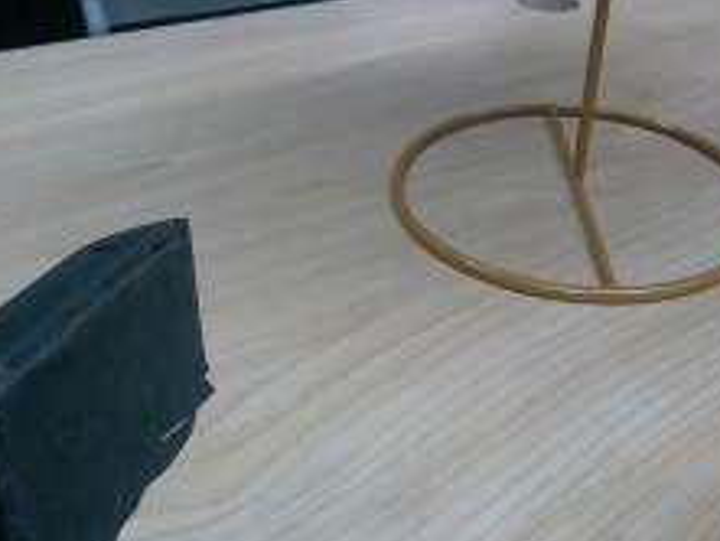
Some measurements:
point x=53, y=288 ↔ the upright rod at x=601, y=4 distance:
24 centimetres.
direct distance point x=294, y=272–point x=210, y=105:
16 centimetres.
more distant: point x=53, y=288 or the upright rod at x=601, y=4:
The upright rod at x=601, y=4.
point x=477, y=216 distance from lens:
28 centimetres.
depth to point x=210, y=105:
39 centimetres.
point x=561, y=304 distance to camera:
24 centimetres.
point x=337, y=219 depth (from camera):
29 centimetres.
